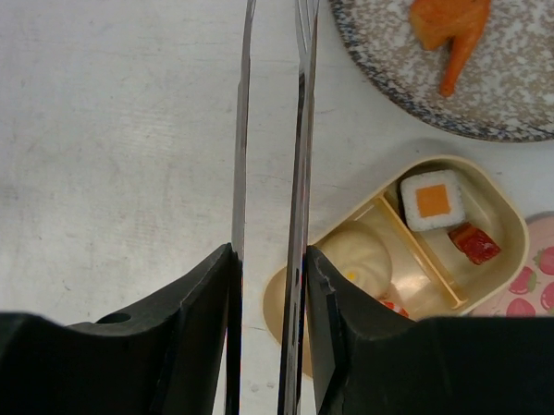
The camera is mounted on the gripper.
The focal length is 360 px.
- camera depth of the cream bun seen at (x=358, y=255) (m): 0.26
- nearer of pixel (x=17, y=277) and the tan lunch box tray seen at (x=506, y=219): tan lunch box tray seen at (x=506, y=219)
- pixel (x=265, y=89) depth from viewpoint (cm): 30
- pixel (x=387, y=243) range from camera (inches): 11
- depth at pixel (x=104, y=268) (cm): 35
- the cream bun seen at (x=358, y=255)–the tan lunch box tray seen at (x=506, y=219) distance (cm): 10
